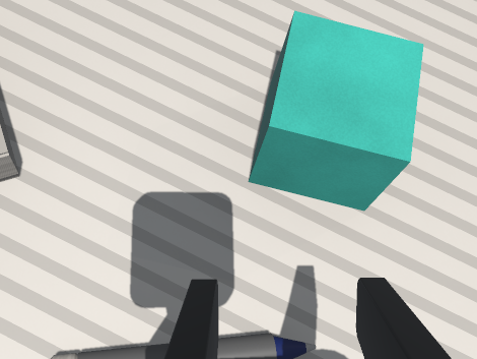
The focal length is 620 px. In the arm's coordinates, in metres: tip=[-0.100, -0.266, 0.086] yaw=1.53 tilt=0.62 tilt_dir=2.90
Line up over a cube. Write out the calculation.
Cube: pixel (338, 113)
Going straight down, the gripper lands at: (247, 344)
Error right in the picture ≈ 0.027 m
Error up in the picture ≈ 0.073 m
Picture right, in the arm's axes = (cos(yaw), sin(yaw)) = (cos(1.53), sin(1.53)) = (0.041, 0.999)
Picture up, in the arm's axes = (-sin(yaw), cos(yaw)) = (-0.999, 0.041)
Move = error right · picture right + error up · picture up = 0.027 · (0.041, 0.999) + 0.073 · (-0.999, 0.041) = (-0.072, 0.030) m
Target = tip + move = (-0.100, -0.266) + (-0.072, 0.030) = (-0.172, -0.236) m
Length of the move = √((-0.072)² + 0.030²) = 0.078 m
Lined up already (within 0.02 m)? 0.078 ≥ 0.02, so no
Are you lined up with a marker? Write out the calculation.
Marker: pixel (227, 354)
Going straight down, the gripper lands at: (247, 344)
Error right in the picture ≈ -0.007 m
Error up in the picture ≈ -0.003 m
Picture right, in the arm's axes = (cos(yaw), sin(yaw)) = (cos(1.53), sin(1.53)) = (0.041, 0.999)
Picture up, in the arm's axes = (-sin(yaw), cos(yaw)) = (-0.999, 0.041)
Move = error right · picture right + error up · picture up = -0.007 · (0.041, 0.999) + (-0.003) · (-0.999, 0.041) = (0.003, -0.007) m
Target = tip + move = (-0.100, -0.266) + (0.003, -0.007) = (-0.097, -0.273) m
Length of the move = √(0.003² + (-0.007)²) = 0.008 m
Lined up (within 0.02 m)? 0.008 < 0.02, so yes
